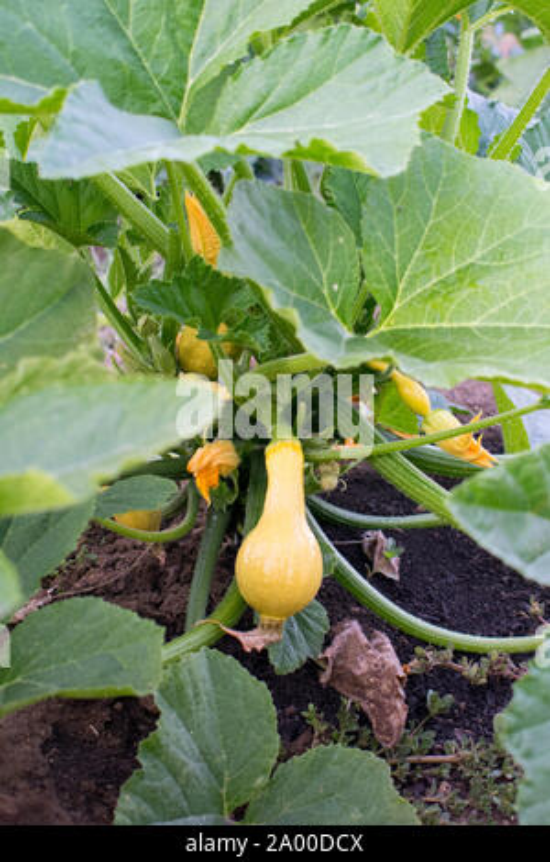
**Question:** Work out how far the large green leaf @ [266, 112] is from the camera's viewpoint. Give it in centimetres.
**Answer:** 105.3cm.

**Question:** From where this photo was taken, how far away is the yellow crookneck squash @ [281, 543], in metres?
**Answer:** 1.134m.

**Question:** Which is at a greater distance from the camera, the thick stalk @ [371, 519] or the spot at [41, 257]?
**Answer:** The thick stalk @ [371, 519].

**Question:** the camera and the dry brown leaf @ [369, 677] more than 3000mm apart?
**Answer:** No.

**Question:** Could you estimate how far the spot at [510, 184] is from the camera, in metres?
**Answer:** 1.130m.

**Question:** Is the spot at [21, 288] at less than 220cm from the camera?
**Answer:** Yes.

